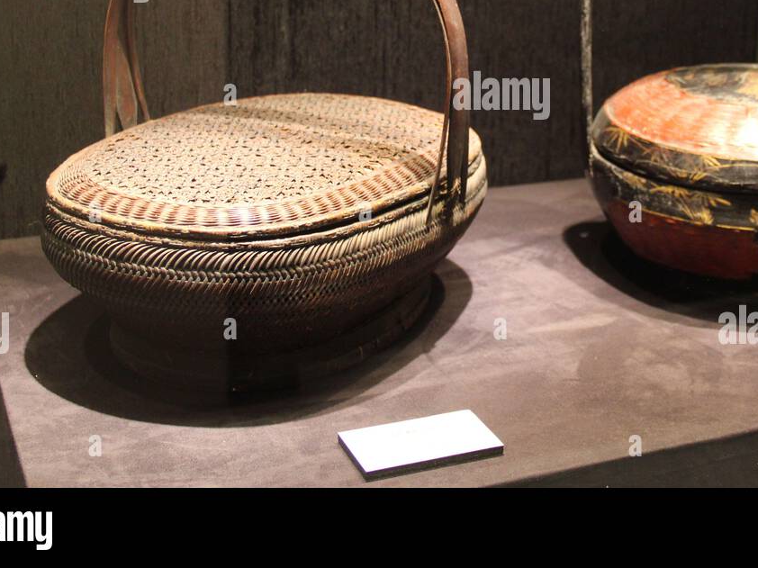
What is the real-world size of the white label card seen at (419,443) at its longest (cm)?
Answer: I'd put the white label card seen at (419,443) at 9.8 centimeters.
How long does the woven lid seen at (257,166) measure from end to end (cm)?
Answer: That's around 29.5 centimeters.
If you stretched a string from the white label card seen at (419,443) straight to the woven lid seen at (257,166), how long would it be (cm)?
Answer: 21.6 centimeters or so.
